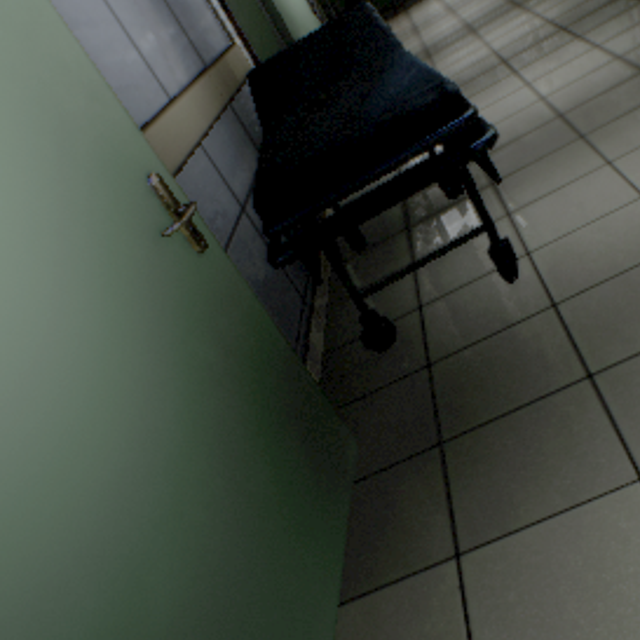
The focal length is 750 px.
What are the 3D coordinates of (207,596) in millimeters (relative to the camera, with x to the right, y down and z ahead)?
(-217, 551, 1461)

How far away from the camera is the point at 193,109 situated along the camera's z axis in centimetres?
324

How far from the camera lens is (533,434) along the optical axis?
2078mm

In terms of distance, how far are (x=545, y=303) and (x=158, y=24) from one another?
6.90ft

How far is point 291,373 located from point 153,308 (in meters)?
0.60

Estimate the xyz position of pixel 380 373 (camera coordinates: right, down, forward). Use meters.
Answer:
(0.25, 0.22, 2.89)

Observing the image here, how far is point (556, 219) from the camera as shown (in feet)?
10.5

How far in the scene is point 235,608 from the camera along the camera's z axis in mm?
1519

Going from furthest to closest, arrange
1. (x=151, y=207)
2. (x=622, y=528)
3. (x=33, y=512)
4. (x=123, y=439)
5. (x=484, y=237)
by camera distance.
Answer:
(x=484, y=237) → (x=151, y=207) → (x=622, y=528) → (x=123, y=439) → (x=33, y=512)

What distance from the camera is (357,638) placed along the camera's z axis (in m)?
1.80

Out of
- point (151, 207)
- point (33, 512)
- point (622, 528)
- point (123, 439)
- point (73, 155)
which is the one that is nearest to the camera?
point (33, 512)

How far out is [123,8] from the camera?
3.22 m

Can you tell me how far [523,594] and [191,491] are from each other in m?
0.78

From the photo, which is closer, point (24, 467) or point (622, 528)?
point (24, 467)

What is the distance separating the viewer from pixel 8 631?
106 centimetres

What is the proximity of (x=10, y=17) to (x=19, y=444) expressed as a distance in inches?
39.9

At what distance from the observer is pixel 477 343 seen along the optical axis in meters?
2.69

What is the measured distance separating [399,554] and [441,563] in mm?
154

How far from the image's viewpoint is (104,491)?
1.36 m

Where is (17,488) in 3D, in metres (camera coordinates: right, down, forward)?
(-0.46, 0.27, 1.20)

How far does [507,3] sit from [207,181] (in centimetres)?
624

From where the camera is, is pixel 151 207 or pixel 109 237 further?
pixel 151 207

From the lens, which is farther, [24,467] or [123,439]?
[123,439]
